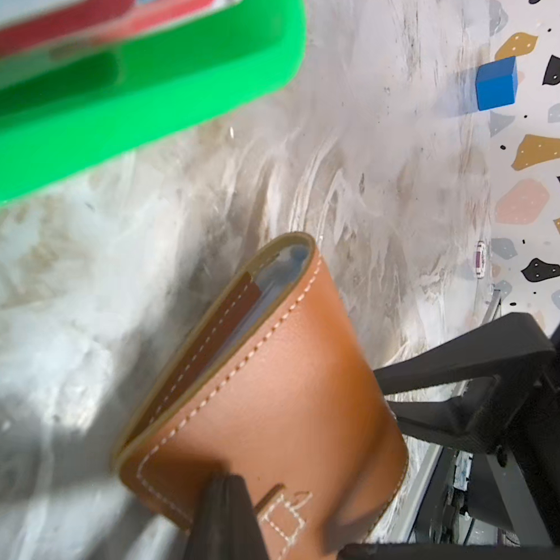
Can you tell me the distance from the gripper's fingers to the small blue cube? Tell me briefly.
Looks like 44.4 centimetres.
